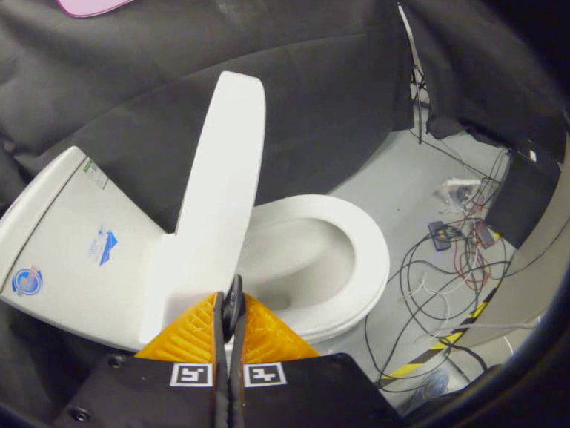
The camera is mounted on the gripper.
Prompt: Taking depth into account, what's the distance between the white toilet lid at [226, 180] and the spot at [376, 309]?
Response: 66.9 centimetres.

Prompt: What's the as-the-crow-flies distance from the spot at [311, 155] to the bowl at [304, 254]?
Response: 44.2 centimetres.

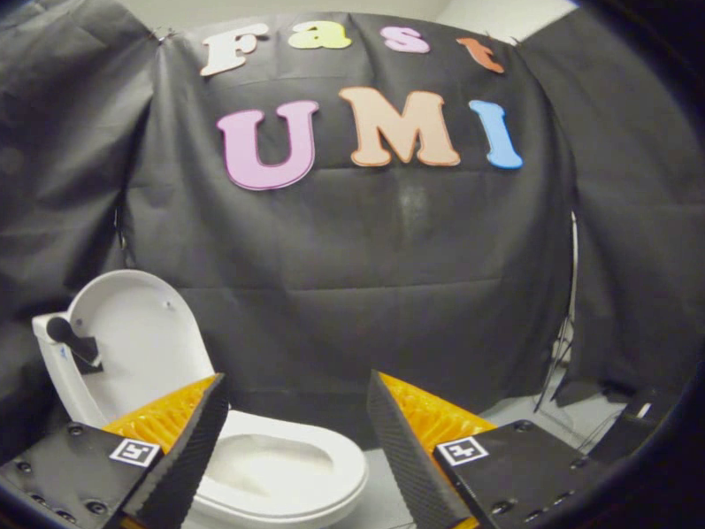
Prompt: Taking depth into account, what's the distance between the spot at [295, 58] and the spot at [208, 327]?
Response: 111.3 centimetres.

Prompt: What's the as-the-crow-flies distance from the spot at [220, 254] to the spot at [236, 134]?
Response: 44.5 centimetres.

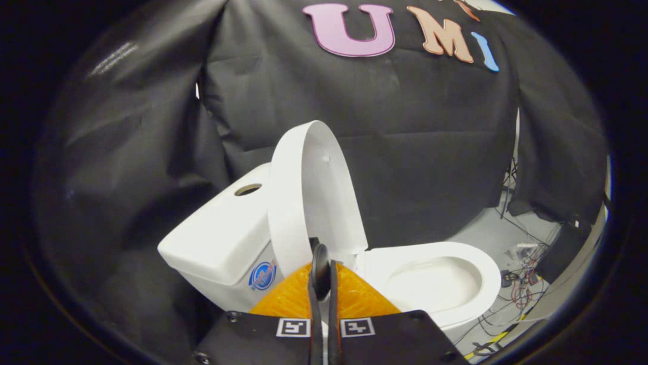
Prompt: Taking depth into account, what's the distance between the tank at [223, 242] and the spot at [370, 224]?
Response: 66.6 centimetres.

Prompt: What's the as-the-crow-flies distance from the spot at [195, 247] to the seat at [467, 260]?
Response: 57.6 centimetres.

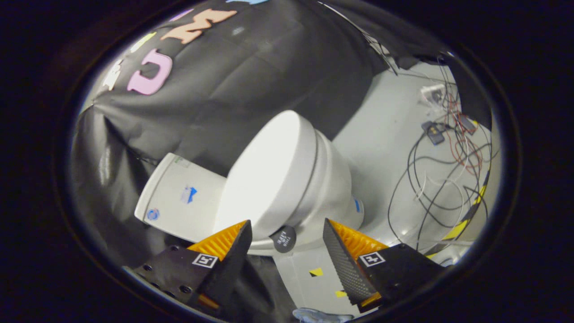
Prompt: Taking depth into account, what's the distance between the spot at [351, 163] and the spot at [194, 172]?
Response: 67.5 centimetres.

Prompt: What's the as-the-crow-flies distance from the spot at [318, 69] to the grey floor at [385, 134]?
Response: 49.3 centimetres.

